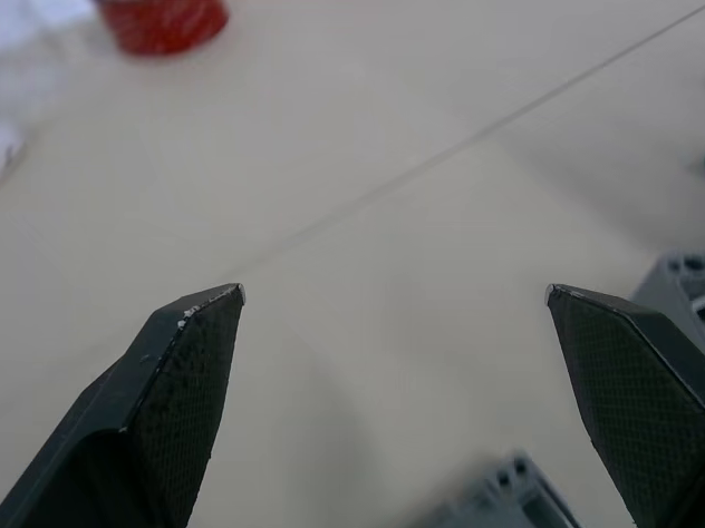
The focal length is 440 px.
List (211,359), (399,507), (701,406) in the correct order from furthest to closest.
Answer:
(399,507) → (211,359) → (701,406)

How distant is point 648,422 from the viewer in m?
0.065

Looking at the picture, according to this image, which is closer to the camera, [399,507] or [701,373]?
[701,373]

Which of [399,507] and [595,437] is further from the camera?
[399,507]

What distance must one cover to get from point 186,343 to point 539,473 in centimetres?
12.9

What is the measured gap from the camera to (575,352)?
3.47 inches

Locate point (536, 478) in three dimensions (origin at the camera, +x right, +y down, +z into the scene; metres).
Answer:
(0.061, 0.071, 0.143)

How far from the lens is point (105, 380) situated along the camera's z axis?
6.1 centimetres

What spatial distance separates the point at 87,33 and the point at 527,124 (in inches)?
15.01

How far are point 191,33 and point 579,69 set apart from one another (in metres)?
0.321

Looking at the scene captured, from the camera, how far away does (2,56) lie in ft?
1.135

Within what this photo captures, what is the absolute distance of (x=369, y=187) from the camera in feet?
0.887

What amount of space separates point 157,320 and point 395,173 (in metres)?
0.222

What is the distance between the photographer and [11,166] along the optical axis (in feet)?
1.093

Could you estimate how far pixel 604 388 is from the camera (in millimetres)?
77

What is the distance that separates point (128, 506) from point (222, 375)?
0.028 metres

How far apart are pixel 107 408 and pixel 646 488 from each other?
0.079 meters

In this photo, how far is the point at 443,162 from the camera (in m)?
0.272

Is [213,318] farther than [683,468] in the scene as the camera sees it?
Yes

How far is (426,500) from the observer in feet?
0.483

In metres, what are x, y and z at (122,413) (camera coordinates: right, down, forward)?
(-0.029, 0.019, 0.055)

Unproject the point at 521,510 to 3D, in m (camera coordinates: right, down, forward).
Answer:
(0.056, 0.082, 0.142)

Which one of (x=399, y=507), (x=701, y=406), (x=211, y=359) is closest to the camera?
(x=701, y=406)
